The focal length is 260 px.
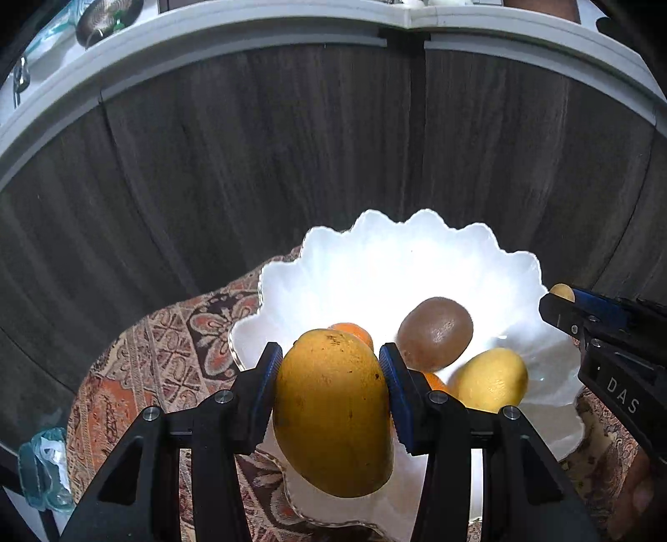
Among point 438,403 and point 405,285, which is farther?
point 405,285

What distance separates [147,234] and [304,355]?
30.9 centimetres

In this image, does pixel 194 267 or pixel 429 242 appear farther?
pixel 194 267

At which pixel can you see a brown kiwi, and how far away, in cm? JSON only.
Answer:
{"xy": [435, 333], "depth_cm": 17.4}

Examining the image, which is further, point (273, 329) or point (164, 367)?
point (164, 367)

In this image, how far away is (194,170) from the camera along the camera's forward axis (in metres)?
0.264

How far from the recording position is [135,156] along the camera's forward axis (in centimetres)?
20.7

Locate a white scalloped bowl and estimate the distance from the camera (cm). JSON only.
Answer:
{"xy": [375, 259], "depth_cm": 25.4}

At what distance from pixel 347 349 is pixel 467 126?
14.33 inches

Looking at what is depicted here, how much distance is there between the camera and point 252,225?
0.360 metres

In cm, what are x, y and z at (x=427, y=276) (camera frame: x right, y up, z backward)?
(9.9, 0.7, -25.1)

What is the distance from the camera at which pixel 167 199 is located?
0.870 ft

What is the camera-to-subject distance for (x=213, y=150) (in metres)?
0.261

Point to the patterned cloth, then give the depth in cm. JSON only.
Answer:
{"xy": [166, 346], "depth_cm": 23.6}

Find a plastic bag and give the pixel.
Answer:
(42, 466)

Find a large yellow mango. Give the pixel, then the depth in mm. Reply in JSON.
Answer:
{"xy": [333, 417], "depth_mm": 81}

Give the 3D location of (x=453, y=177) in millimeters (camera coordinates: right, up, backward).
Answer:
(197, 170, -355)

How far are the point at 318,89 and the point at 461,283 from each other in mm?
303

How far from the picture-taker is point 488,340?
206 millimetres

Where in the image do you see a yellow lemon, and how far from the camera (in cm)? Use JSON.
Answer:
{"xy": [490, 380], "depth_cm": 13.8}

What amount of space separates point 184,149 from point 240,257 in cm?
18.8

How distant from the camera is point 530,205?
25.4 cm

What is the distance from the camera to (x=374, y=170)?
1.353 ft
